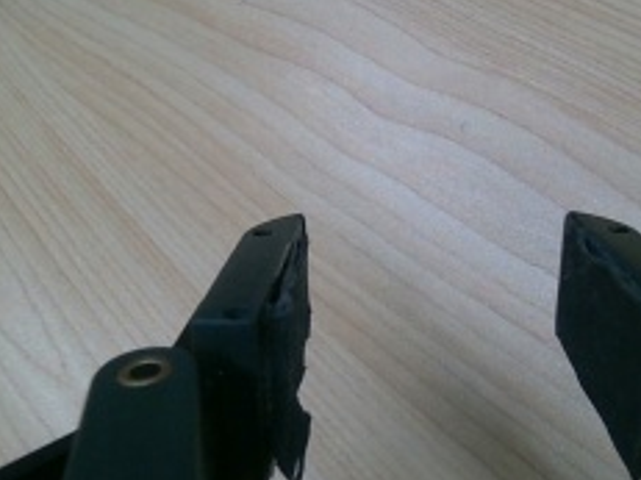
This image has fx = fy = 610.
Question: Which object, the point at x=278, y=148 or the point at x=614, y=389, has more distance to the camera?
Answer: point at x=278, y=148

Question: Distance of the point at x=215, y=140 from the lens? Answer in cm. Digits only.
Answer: 18.1

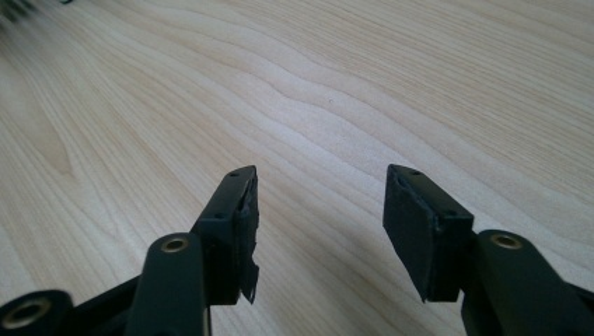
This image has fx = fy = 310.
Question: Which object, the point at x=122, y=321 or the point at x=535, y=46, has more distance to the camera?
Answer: point at x=535, y=46

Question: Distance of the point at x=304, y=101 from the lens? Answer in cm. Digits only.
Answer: 16.1

